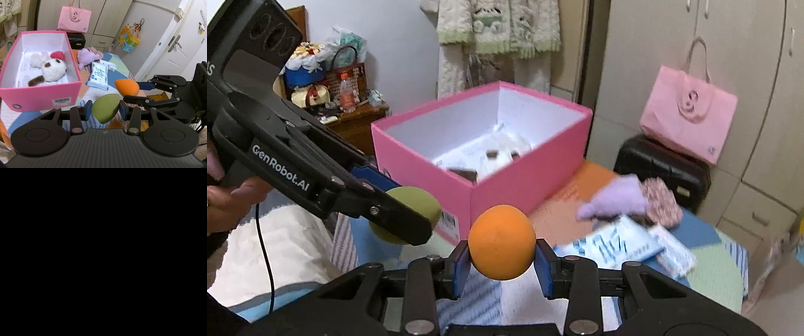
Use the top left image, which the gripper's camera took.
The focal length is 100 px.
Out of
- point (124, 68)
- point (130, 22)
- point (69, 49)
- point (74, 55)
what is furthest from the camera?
point (130, 22)

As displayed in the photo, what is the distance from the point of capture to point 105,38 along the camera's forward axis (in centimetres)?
126.1

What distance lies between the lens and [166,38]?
701 mm

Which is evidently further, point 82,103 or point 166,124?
point 82,103

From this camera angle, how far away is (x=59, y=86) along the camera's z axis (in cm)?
18.0

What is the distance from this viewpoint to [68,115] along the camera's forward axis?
9.0cm

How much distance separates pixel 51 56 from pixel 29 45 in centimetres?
12.8

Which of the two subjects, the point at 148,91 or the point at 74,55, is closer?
the point at 74,55

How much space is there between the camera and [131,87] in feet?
0.60

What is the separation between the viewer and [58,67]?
0.882 feet

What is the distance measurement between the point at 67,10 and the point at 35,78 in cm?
83.8

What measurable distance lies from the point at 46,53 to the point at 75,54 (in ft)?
0.52

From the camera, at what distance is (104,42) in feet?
4.28

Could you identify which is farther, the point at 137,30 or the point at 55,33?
the point at 137,30

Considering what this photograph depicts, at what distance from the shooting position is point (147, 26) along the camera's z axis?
0.81 meters

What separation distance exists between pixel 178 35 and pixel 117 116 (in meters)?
0.93

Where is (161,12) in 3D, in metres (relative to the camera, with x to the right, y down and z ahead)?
(0.544, -0.638, 0.628)

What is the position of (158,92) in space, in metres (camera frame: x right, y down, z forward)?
(0.948, 0.214, 1.501)

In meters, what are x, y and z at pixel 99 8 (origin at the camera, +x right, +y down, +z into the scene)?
(-0.053, -0.814, 0.880)

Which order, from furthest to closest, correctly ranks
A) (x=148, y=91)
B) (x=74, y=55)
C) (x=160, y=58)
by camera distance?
(x=148, y=91) → (x=160, y=58) → (x=74, y=55)

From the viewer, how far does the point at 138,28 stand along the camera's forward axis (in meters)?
0.88

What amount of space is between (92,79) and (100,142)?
306mm

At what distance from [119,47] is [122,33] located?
245 millimetres
